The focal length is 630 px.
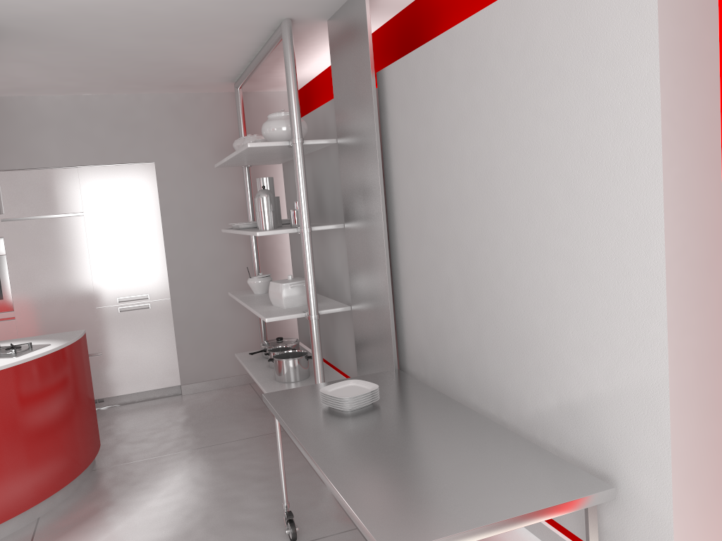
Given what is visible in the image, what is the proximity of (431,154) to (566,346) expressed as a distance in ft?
3.60

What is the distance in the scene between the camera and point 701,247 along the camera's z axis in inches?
64.2

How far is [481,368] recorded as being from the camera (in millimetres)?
2531

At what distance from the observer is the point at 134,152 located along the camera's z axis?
5222mm

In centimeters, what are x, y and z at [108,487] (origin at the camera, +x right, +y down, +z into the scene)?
(-150, 129, 371)

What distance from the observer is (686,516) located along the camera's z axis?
168 cm

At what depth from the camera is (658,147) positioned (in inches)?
61.8

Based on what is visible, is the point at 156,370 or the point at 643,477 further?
the point at 156,370

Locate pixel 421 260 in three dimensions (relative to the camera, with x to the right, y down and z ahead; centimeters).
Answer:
(28, -5, 294)

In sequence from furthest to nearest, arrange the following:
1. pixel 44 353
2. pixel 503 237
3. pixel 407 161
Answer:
pixel 44 353 > pixel 407 161 > pixel 503 237

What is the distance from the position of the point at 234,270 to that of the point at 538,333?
12.7 ft

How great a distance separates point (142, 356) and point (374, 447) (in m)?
3.67

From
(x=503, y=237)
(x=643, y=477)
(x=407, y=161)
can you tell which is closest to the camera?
(x=643, y=477)

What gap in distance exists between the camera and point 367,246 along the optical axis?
3.39m

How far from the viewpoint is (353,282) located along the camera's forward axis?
3677 millimetres

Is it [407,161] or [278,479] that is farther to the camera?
[278,479]

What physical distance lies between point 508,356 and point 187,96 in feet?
13.3

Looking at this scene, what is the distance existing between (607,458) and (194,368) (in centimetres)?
427

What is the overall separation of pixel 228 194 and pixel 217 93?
0.87 m

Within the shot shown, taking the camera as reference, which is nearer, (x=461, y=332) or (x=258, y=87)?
(x=461, y=332)

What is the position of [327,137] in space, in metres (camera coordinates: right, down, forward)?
(-0.22, -0.86, 4.04)

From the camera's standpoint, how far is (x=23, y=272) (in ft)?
16.4

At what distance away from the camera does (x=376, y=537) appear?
164cm
